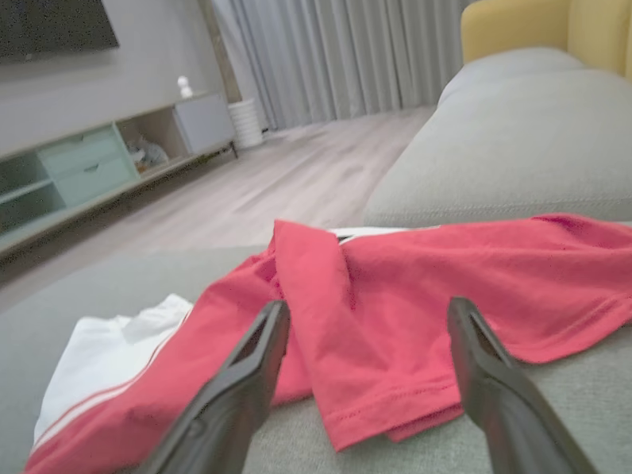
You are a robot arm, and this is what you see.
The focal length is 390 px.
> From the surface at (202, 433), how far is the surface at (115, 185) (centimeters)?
~243.7 centimeters.
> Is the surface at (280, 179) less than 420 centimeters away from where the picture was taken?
Yes.
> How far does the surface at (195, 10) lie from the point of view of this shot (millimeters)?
~3355 millimeters.
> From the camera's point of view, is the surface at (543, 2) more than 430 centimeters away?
No.
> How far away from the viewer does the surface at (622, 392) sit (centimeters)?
~15.9 centimeters.
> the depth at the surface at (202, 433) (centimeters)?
~6.7 centimeters.
